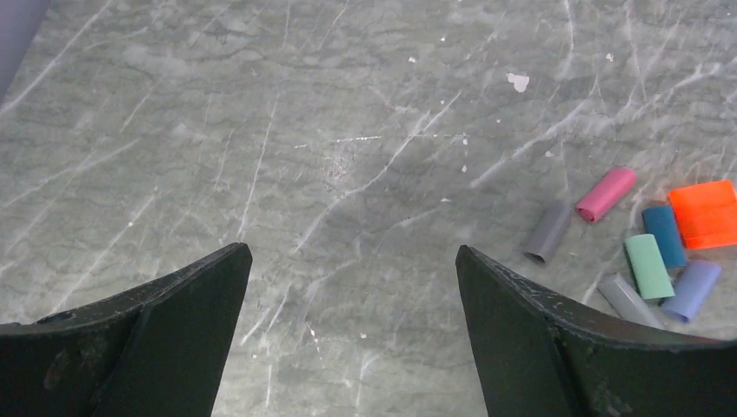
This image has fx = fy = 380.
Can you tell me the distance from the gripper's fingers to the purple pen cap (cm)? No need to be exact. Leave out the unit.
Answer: 17
